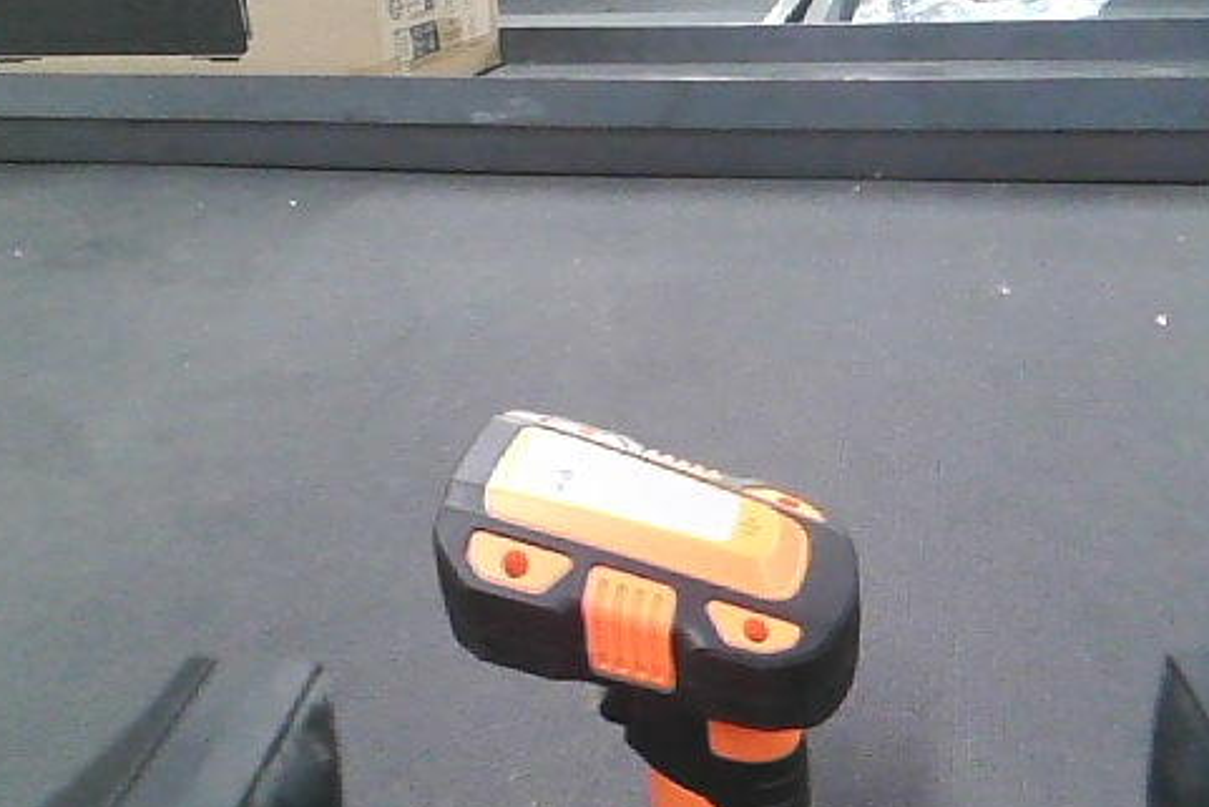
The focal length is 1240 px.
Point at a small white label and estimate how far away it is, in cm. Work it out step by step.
Location: (549, 466)
Endpoints: (505, 456), (739, 512)
Size in the image = sqrt((739 - 505)^2 + (512 - 456)^2) = 241 px
Physical size ≈ 5.9 cm
Depth = focal length * physical size / size in the image = 1240 * 5.9 / 241 = 30.4 cm
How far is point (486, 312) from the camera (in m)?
0.781
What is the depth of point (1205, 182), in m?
0.884
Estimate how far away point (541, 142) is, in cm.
96.2
